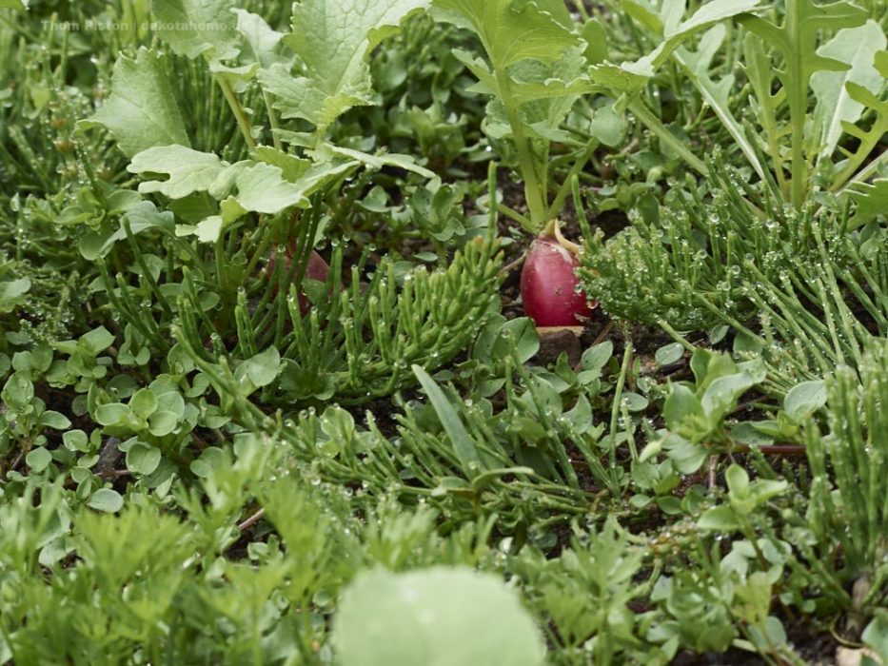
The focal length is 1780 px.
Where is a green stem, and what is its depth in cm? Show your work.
Position in the image: (523, 156)
Endpoints: (497, 68), (542, 225)
Size in pixels = √((542 − 497)² + (225 − 68)²) = 163 px
Physical size ≈ 5.4 cm
Depth = focal length × physical size / size in pixels = 1780 × 5.4 / 163 = 59.0 cm
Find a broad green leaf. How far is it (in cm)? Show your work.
Position in the image: (837, 81)
Endpoints: (818, 159), (871, 19)
Size in pixels = √((871 − 818)² + (159 − 19)²) = 150 px
Physical size ≈ 5.2 cm
Depth = focal length × physical size / size in pixels = 1780 × 5.2 / 150 = 61.7 cm
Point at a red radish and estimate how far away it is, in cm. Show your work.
Position in the image: (553, 282)
Endpoints: (546, 226), (560, 325)
Size in pixels = √((560 − 546)² + (325 − 226)²) = 100 px
Physical size ≈ 3.3 cm
Depth = focal length × physical size / size in pixels = 1780 × 3.3 / 100 = 58.7 cm
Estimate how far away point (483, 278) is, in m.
0.523
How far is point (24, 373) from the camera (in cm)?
57.0
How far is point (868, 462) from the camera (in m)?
0.485
